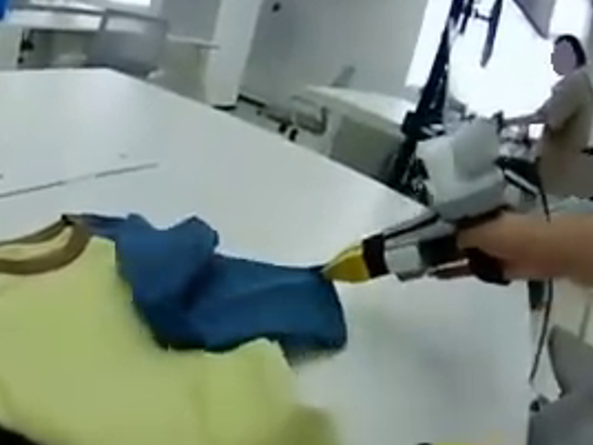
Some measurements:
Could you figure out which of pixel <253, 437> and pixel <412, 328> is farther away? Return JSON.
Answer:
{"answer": "pixel <412, 328>"}
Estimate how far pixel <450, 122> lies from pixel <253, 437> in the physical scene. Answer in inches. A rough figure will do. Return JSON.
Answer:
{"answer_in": 37}
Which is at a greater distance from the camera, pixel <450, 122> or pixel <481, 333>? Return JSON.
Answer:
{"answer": "pixel <450, 122>"}
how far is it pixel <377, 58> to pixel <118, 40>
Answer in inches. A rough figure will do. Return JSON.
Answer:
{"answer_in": 127}
